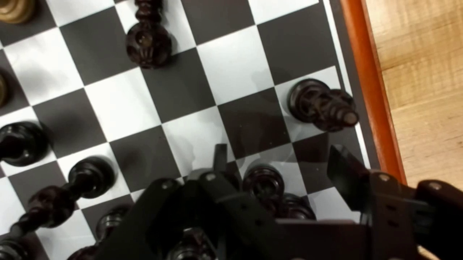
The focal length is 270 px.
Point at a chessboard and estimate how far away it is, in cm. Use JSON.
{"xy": [137, 116], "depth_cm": 17.8}
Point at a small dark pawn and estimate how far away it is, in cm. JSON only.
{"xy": [320, 105], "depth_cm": 12.2}
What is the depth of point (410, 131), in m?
0.19
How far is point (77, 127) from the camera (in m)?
0.18
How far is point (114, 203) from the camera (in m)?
0.19
